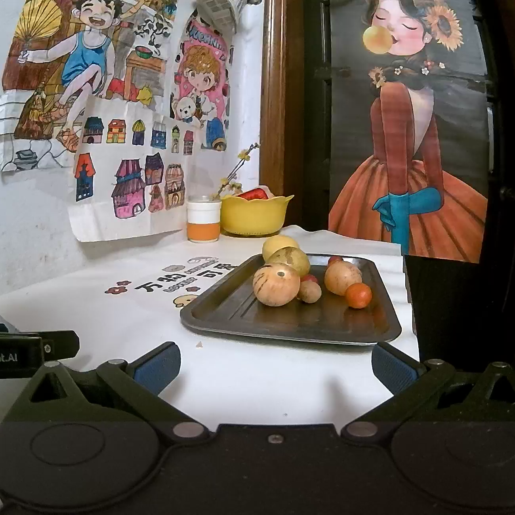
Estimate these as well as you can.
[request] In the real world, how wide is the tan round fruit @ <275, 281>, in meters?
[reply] 0.051
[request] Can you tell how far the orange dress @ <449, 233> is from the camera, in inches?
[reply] 36.8
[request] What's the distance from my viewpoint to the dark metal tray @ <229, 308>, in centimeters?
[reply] 32.6
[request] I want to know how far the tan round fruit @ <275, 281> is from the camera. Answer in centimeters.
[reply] 31.7
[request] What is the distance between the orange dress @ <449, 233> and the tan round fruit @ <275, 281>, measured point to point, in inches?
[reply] 35.3
